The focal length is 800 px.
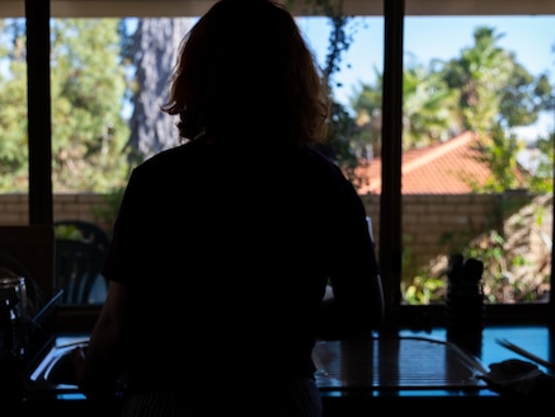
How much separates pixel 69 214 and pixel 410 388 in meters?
1.97

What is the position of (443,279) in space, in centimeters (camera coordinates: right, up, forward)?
(51, -22, 253)

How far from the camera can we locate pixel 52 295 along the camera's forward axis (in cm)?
207

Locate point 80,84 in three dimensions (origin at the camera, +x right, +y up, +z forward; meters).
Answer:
(-0.91, 0.57, 3.65)

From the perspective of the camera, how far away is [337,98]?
252 cm

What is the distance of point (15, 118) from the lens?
326cm

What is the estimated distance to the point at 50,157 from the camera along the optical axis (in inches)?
89.5

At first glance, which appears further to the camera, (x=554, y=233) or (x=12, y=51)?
(x=12, y=51)

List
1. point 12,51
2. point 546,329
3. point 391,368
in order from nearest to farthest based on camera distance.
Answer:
1. point 391,368
2. point 546,329
3. point 12,51

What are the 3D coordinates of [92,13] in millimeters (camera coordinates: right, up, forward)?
(-775, 814, 3299)

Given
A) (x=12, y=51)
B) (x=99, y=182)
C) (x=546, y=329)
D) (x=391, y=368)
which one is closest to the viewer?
(x=391, y=368)

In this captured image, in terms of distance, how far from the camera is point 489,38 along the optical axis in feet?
8.78

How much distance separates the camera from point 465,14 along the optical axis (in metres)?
2.63

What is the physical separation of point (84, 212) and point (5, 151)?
459 millimetres

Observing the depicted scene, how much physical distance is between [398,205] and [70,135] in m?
1.67

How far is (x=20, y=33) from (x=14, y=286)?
4.56 feet

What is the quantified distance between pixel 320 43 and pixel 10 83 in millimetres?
1180

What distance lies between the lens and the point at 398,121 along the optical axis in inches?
94.0

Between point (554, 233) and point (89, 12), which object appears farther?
point (89, 12)

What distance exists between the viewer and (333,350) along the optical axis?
2.10 metres

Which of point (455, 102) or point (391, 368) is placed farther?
point (455, 102)

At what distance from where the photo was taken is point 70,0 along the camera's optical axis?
2.79m

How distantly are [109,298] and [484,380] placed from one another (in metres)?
0.97
